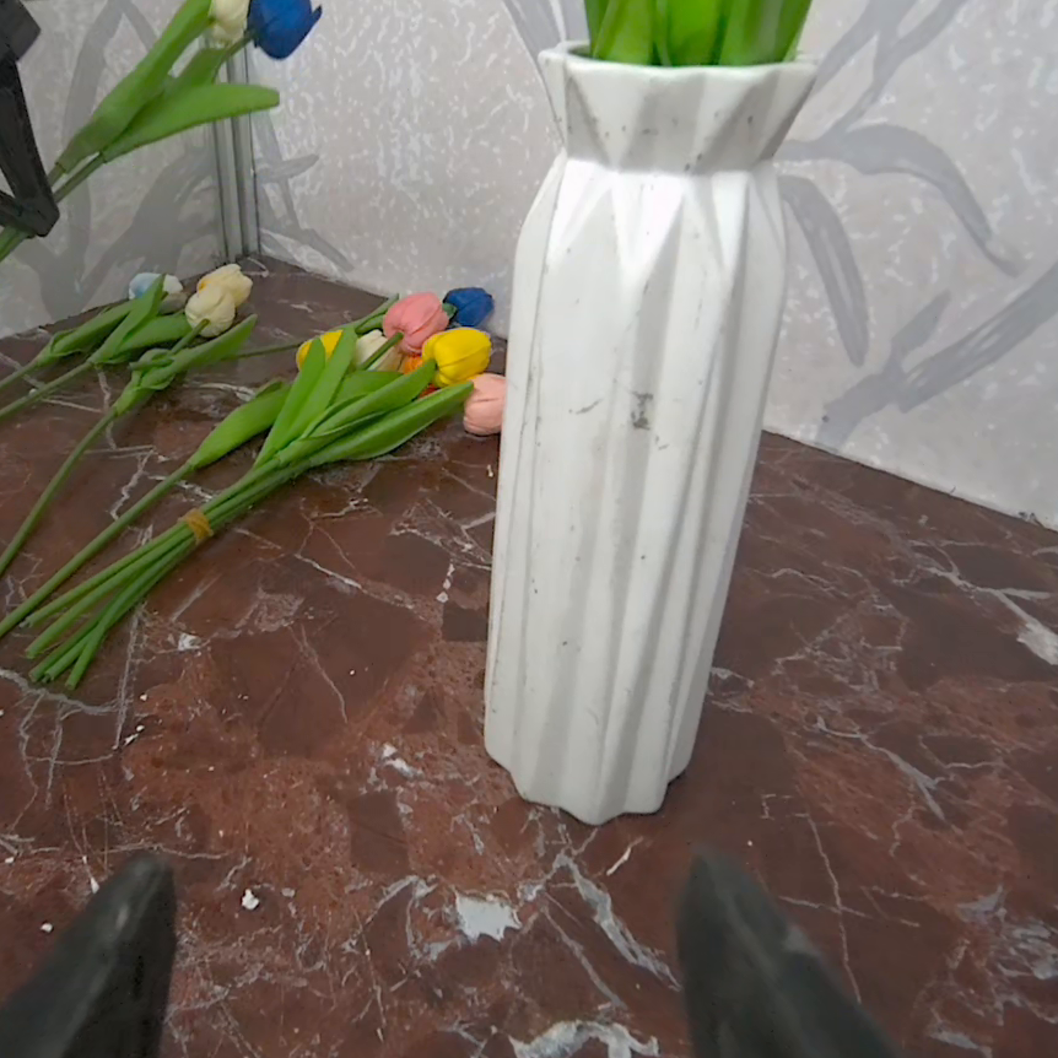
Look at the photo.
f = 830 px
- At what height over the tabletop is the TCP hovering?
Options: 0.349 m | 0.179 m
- 0.179 m
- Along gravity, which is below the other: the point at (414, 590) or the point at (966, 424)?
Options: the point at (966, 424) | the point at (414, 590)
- the point at (414, 590)
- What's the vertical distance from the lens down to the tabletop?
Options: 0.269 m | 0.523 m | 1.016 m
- 0.269 m
